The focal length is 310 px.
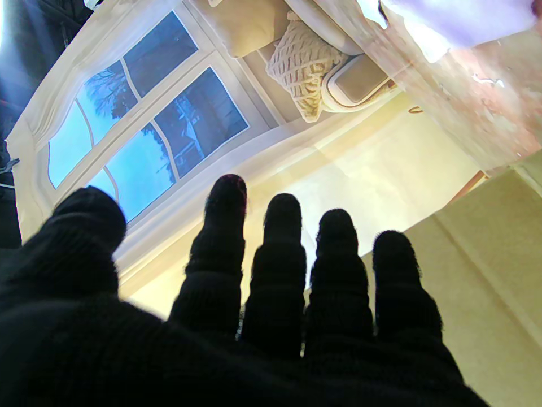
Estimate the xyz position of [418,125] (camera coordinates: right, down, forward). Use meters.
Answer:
(0.278, -0.148, 0.594)

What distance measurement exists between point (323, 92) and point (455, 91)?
0.379m

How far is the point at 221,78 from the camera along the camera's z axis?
0.754 m

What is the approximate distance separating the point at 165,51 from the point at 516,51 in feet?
2.750

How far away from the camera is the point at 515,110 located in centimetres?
26.9

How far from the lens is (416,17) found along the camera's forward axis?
0.980 feet

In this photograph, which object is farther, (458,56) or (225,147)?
(225,147)

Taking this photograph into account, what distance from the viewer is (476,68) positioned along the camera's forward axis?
0.907 feet

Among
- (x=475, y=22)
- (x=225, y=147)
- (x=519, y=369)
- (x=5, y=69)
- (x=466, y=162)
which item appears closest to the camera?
(x=519, y=369)

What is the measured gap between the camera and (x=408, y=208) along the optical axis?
0.572 meters

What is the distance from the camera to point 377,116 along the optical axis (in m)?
0.634

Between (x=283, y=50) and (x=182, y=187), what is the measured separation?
1.349 ft

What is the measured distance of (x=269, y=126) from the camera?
0.687m

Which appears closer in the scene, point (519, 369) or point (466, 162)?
point (519, 369)

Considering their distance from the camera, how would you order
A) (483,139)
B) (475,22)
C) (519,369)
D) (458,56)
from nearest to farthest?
(519,369) → (475,22) → (458,56) → (483,139)

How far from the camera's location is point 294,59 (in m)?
0.735

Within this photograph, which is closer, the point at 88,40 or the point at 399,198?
the point at 399,198

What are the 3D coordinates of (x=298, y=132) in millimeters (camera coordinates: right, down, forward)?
(60, -155, 676)

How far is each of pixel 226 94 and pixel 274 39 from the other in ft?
0.599

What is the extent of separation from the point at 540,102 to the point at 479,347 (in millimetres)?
183

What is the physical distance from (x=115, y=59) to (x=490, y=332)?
3.485 feet

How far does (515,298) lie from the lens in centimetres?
17.3

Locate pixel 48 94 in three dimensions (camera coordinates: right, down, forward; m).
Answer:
(-0.756, -0.369, 0.998)
